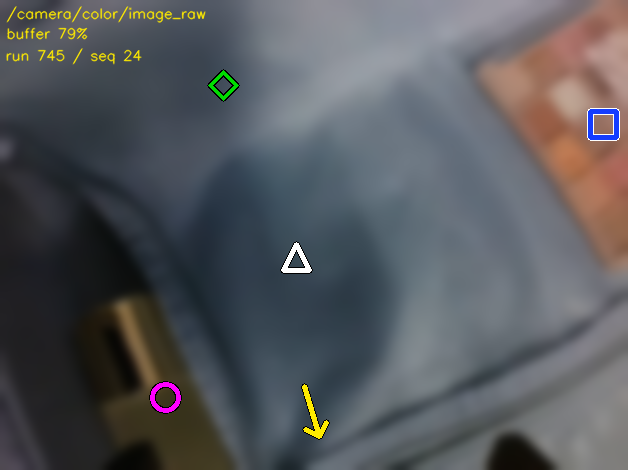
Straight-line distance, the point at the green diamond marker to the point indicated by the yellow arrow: 0.152m.
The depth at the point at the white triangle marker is 0.183m.
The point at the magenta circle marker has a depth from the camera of 0.171m.
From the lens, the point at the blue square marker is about 0.156m away.
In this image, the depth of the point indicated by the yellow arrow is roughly 0.175m.
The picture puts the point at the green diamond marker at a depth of 0.158m.
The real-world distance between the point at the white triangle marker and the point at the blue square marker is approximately 0.148m.
